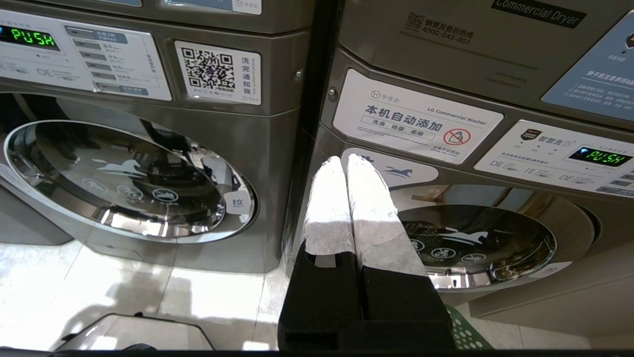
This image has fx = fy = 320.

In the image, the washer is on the left.
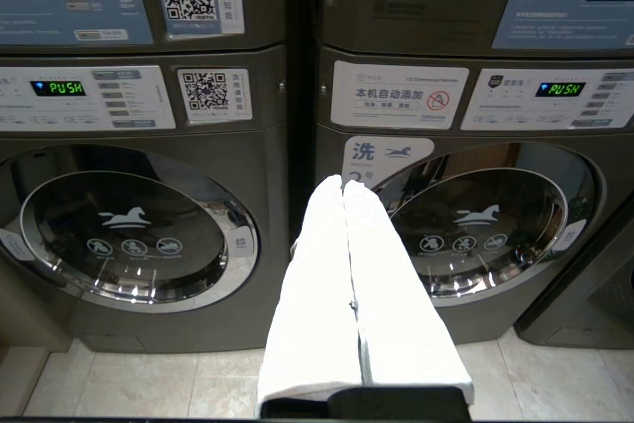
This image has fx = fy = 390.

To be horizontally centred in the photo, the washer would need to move left.
